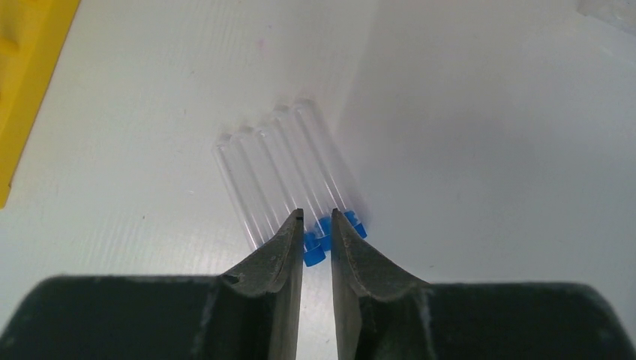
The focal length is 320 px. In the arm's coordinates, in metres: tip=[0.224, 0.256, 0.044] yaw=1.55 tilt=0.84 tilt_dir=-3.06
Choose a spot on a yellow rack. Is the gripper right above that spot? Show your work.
Yellow rack: pixel (36, 20)
Spot straight below the gripper: (325, 205)
Offset right in the image: about -0.170 m
Offset up in the image: about 0.108 m
Image right, in the arm's axes = (cos(yaw), sin(yaw)) = (cos(1.55), sin(1.55)) = (0.021, 1.000)
Image up, in the arm's axes = (-sin(yaw), cos(yaw)) = (-1.000, 0.021)
Move = offset right * image right + offset up * image up = -0.170 * (0.021, 1.000) + 0.108 * (-1.000, 0.021) = (-0.112, -0.168) m
New position = tip + move = (0.224, 0.256) + (-0.112, -0.168) = (0.112, 0.088) m
Distance to move = sqrt((-0.112)^2 + (-0.168)^2) = 0.202 m
Lined up (within 0.02 m)? 0.202 >= 0.02, so no
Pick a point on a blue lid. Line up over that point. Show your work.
Blue lid: pixel (314, 256)
Spot straight below the gripper: (325, 205)
Offset right in the image: about -0.006 m
Offset up in the image: about -0.028 m
Image right, in the arm's axes = (cos(yaw), sin(yaw)) = (cos(1.55), sin(1.55)) = (0.021, 1.000)
Image up, in the arm's axes = (-sin(yaw), cos(yaw)) = (-1.000, 0.021)
Move = offset right * image right + offset up * image up = -0.006 * (0.021, 1.000) + (-0.028) * (-1.000, 0.021) = (0.028, -0.007) m
New position = tip + move = (0.224, 0.256) + (0.028, -0.007) = (0.252, 0.249) m
Distance to move = sqrt(0.028^2 + (-0.007)^2) = 0.029 m
Lined up before moving (within 0.02 m)? 0.029 >= 0.02, so no
